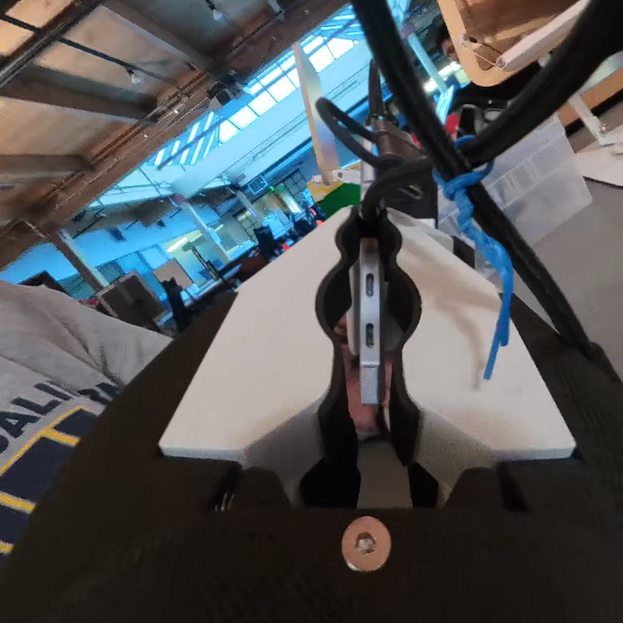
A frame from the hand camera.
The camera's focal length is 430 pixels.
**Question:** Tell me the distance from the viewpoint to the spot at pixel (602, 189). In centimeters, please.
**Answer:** 38.9 centimeters

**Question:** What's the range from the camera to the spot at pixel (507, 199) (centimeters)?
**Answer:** 37.7 centimeters

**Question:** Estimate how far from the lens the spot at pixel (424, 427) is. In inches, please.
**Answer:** 2.8 inches

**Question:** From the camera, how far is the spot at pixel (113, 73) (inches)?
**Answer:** 184.5 inches

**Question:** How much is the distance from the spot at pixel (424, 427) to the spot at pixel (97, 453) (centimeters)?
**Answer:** 5.0 centimeters

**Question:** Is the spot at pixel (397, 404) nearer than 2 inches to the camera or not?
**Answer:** no

